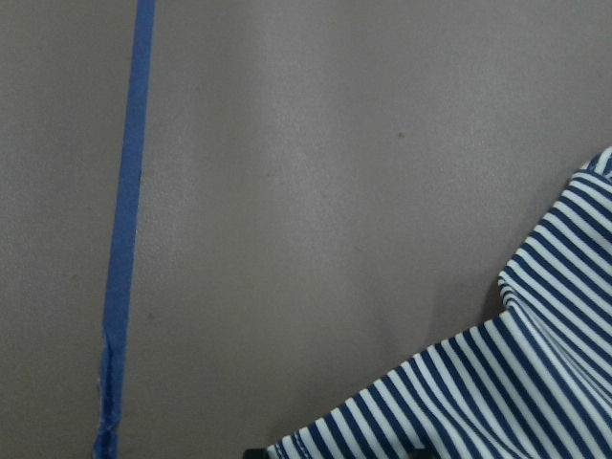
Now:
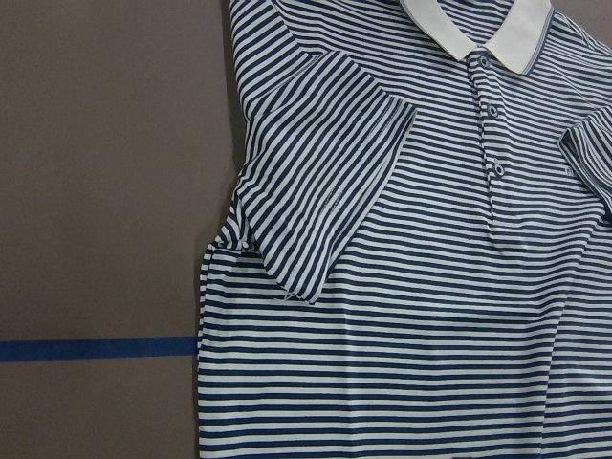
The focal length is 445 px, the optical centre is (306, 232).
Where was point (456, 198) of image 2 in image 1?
out of view
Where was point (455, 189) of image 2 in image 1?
out of view
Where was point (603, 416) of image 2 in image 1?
out of view
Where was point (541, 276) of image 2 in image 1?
out of view
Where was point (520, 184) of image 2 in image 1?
out of view
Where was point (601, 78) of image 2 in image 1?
out of view
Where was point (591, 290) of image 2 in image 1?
out of view
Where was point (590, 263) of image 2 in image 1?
out of view
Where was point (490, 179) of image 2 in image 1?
out of view
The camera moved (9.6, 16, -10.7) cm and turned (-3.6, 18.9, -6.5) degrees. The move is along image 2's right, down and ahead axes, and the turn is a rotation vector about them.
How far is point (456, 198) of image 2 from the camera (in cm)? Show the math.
Match in image 1: out of view, so can't triangulate
Depth by eye: about 33.3 cm
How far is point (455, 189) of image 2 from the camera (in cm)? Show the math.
Match in image 1: out of view, so can't triangulate
Depth by eye: about 33.6 cm
